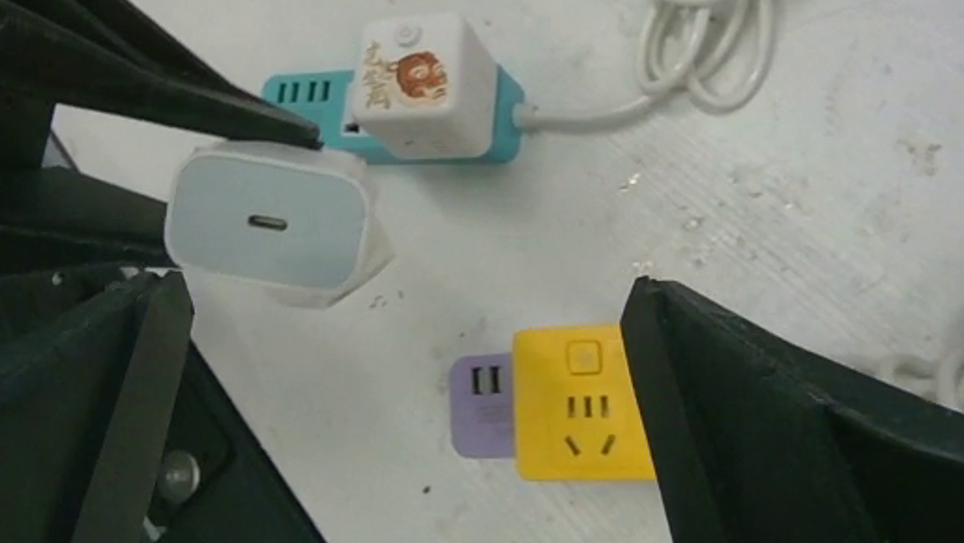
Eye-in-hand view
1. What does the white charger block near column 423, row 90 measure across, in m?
0.074 m
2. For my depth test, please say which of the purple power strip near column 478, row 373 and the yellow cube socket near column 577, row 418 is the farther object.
the purple power strip
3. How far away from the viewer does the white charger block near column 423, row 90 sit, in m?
0.381 m
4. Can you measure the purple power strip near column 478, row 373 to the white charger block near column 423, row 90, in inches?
5.9 in
